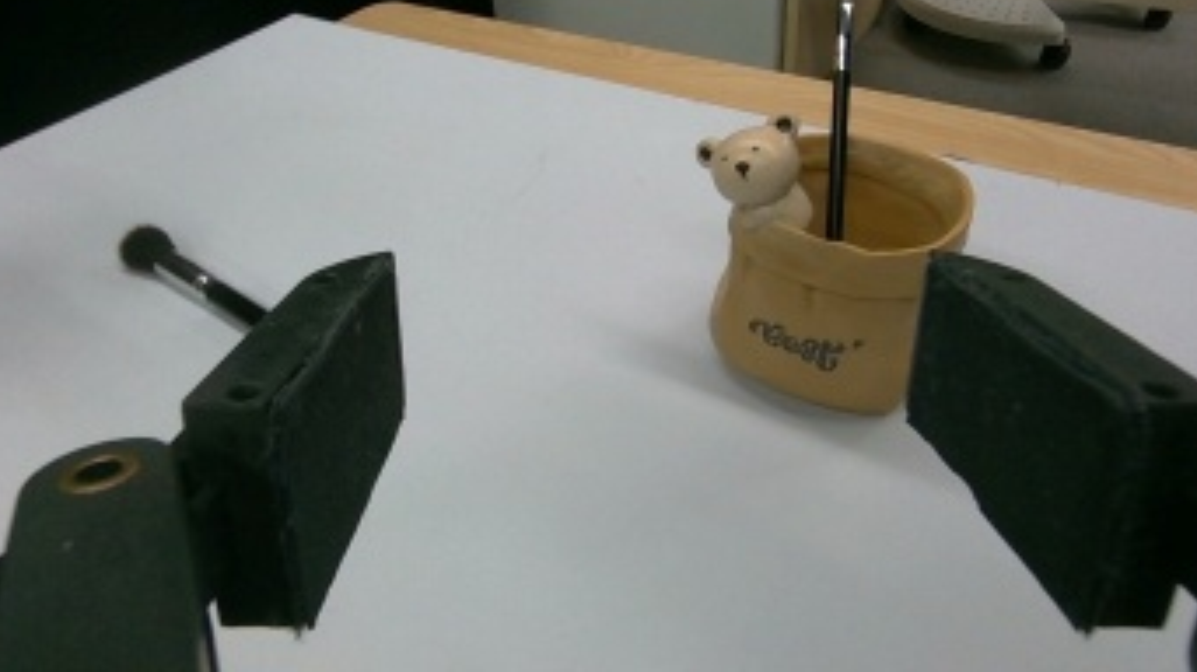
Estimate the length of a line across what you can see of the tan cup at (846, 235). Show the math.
Physical size ~ 9.5 cm
Opposite edges: (788, 389), (882, 144)
Size in the image = sqrt((882 - 788)**2 + (389 - 144)**2) = 262 px
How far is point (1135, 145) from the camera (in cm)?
41.9
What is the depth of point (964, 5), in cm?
169.7
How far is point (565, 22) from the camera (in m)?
1.789
